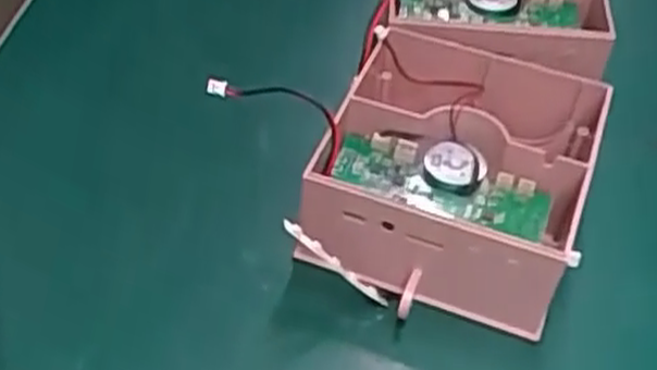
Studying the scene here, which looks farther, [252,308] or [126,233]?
[126,233]

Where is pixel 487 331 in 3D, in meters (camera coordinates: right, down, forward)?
(0.062, 0.057, 0.337)

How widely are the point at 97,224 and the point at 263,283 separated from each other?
0.09m

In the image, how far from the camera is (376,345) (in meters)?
0.34

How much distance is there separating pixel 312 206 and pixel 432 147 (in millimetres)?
54

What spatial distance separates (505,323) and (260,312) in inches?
3.74

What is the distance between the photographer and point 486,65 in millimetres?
384

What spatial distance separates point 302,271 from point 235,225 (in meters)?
0.04

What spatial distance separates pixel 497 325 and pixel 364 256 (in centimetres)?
5.8

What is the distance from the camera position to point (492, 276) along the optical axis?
1.044 feet

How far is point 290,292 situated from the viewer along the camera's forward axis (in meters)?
0.34

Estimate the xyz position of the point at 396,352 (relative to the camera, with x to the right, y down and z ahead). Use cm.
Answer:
(2.7, 6.6, 33.8)

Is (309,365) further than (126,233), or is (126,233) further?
(126,233)

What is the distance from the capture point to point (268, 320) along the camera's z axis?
0.34 meters

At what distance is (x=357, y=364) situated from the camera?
1.100ft

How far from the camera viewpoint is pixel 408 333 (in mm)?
338

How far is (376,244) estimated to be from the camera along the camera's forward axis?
33.1 centimetres

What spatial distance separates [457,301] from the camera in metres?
0.33

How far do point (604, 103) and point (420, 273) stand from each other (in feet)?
0.36

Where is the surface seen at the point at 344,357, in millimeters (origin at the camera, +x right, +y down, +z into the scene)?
(6, 68, 336)

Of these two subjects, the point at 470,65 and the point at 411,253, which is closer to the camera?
the point at 411,253
